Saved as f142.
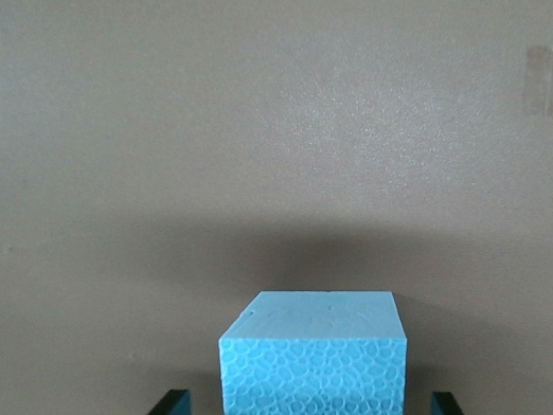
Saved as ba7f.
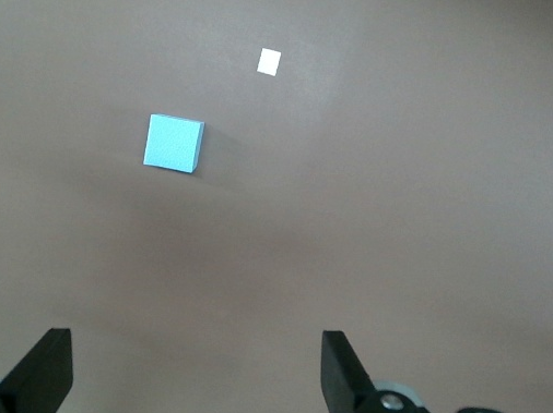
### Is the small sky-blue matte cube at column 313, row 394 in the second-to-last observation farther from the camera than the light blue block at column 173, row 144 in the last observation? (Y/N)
N

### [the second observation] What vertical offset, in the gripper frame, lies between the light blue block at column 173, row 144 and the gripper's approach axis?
0.073 m up

